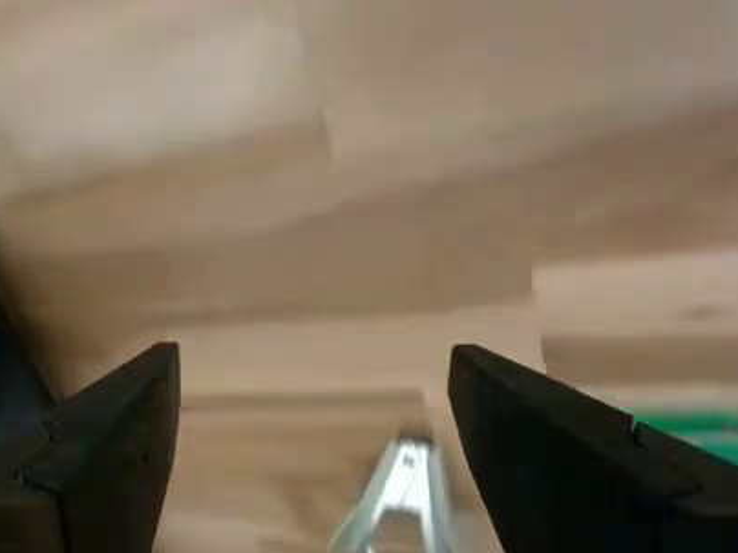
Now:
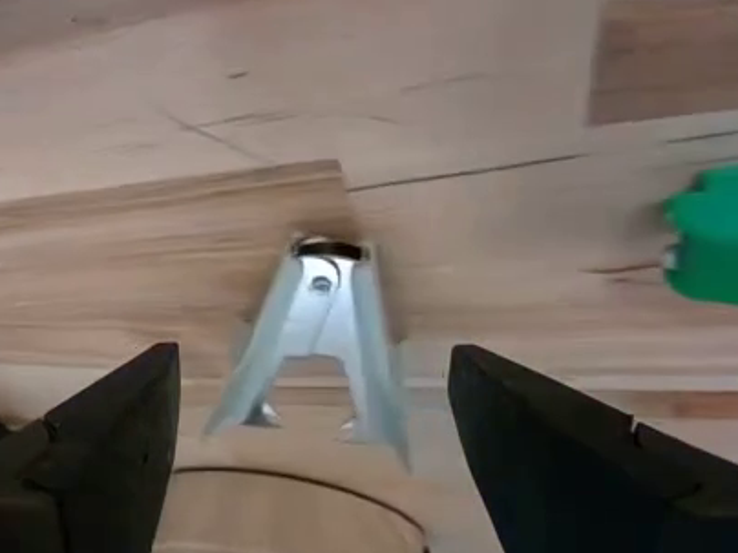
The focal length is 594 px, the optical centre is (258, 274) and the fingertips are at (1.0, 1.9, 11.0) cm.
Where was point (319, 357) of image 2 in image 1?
[405, 512]
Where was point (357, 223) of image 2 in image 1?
[430, 428]
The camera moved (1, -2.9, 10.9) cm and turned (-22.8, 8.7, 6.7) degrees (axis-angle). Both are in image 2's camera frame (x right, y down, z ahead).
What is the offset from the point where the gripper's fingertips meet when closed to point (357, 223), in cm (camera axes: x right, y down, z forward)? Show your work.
Same point in image 1: (430, 428)
Lens distortion: small
With the camera's turn undone = (430, 428) rotated by (22.8, -8.7, -6.7) degrees = (335, 172)
Shift in y = 172 − 223 = -51 px
Pixels from centre = 172 − 274 = -102 px
Depth = (focal length × move down − pixels from centre × move ahead) ÷ shift = (594 × (-2.9) − (-102) × 10.9) ÷ (-51) = (-1722.6 − (-1111.8)) ÷ (-51) = -610.8 ÷ (-51) = 12.0 cm
Right of the camera = (x − centre x) × depth ÷ focal length = (357 − 258) × 12.0 ÷ 594 = 2.0 cm
Down from the camera = (y − centre y) × depth ÷ focal length = (223 − 274) × 12.0 ÷ 594 = -1.0 cm
Offset = (right, down, depth) − fingertips = (2.0, -1.0, 12.0) − (1.0, 1.9, 11.0) = (1.0, -2.9, 1.0) cm
Would closing now pinch that exact spot? no
